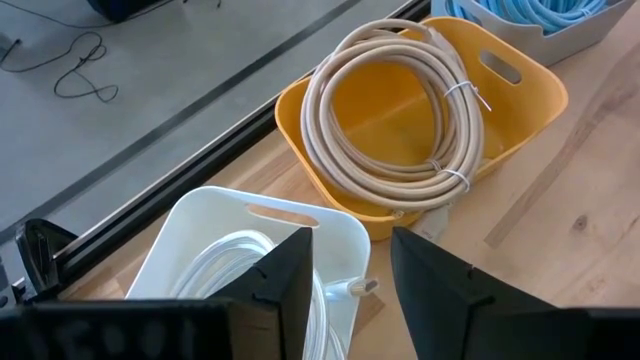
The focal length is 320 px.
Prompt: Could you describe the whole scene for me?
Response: Black gripper fingers reach over a wooden table where coiled cables are sorted into bins: white cable in a white bin, beige cable on a yellow-orange bin, and blue cable in a pale grey bin at the top right. Beyond the table's black edge is a grey floor with a thin dark cord lying loosely on it.

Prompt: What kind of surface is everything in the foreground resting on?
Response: It is a light wooden tabletop with visible grain and a knot.

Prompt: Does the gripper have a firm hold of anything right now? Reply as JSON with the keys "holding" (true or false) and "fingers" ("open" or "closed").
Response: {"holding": false, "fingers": "open"}

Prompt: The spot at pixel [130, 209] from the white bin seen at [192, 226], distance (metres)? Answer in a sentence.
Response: The distance of the spot at pixel [130, 209] from the white bin seen at [192, 226] is about 0.119 m.

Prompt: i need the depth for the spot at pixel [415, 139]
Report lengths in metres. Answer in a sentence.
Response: The depth of the spot at pixel [415, 139] is 0.328 m.

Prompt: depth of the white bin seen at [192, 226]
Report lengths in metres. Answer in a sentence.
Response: From the lens, the white bin seen at [192, 226] is about 0.230 m away.

